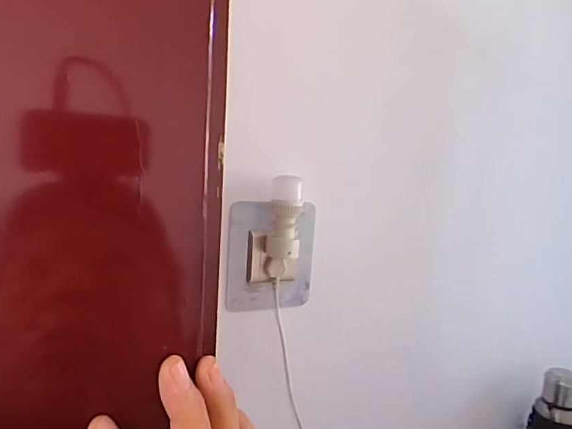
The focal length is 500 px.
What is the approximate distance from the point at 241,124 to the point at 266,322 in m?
0.312

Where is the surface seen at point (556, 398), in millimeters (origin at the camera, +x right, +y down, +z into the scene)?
(558, 380, 1023)

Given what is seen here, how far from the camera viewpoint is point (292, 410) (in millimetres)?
801

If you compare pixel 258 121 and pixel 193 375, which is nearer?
pixel 193 375

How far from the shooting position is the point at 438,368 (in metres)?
1.118

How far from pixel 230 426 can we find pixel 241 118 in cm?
57.5

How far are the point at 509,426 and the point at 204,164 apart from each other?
1.117 metres

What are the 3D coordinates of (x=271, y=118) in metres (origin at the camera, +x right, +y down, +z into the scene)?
(-0.023, -0.147, 0.764)

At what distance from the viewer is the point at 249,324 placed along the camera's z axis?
78.4cm

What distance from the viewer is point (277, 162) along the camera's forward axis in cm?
76.0

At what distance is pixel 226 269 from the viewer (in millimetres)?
770

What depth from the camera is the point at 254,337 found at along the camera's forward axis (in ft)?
2.577

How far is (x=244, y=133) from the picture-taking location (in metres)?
0.766

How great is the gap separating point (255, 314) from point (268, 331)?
0.036 meters

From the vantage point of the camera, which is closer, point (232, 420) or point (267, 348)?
point (232, 420)

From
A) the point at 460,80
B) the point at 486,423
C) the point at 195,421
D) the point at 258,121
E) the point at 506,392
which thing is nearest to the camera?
the point at 195,421

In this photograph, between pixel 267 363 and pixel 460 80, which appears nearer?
pixel 460 80

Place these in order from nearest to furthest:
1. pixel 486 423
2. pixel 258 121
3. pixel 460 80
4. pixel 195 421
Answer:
pixel 195 421 < pixel 460 80 < pixel 258 121 < pixel 486 423

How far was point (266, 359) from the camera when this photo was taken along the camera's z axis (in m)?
0.791

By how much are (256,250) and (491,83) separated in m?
0.406

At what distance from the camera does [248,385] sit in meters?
0.783

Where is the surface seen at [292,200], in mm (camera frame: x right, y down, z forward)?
(9, -22, 755)

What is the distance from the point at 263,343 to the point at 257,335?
0.016 m
